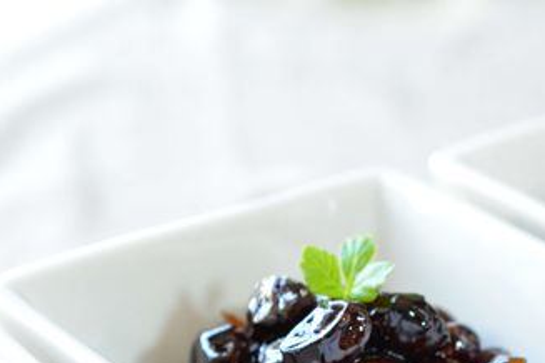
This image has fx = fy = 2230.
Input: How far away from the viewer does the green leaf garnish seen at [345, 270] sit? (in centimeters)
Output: Measured from the camera, the green leaf garnish seen at [345, 270] is 37.2 cm away.
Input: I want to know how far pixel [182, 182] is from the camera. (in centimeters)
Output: Pixel [182, 182] has a depth from the camera of 50.5 cm.
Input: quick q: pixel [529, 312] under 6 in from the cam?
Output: no
